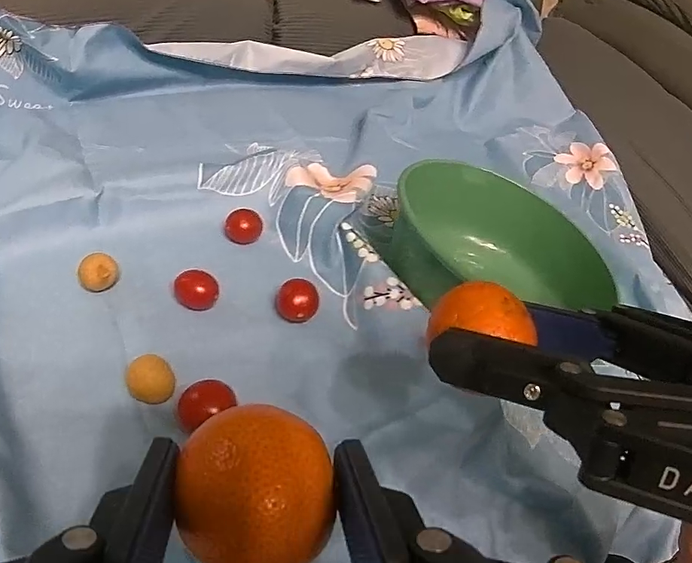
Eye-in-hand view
Query: camera to the point at (632, 119) distance pls
Round it.
Result: 75 cm, roughly.
Query: Taking depth into account, what's the distance between the point at (196, 445) and the point at (284, 475)? Round it.
Result: Roughly 2 cm in a straight line.
Query: depth of the point at (322, 291)
Round it.
Result: The point at (322, 291) sits about 34 cm away.
Query: Are the camera and the point at (89, 111) separated by more than 30 cm?
Result: yes
Query: Who is nearer to the camera, the point at (196, 445) or the point at (131, 266)?
Result: The point at (196, 445).
